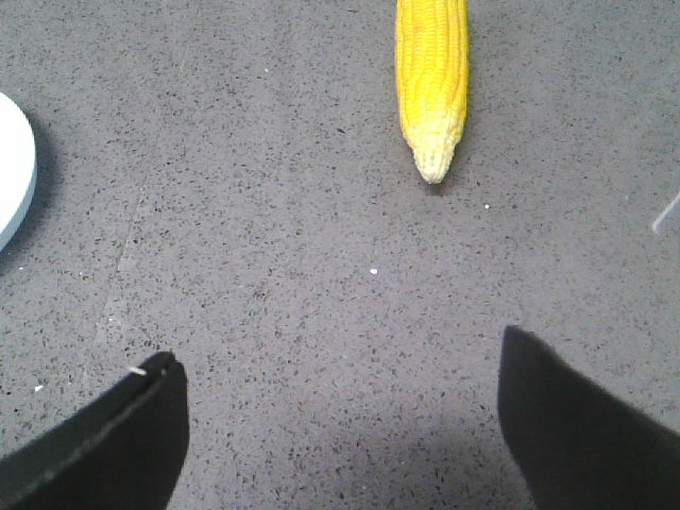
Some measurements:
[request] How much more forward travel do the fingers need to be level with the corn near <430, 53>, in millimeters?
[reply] 260 millimeters.
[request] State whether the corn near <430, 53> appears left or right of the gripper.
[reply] Right.
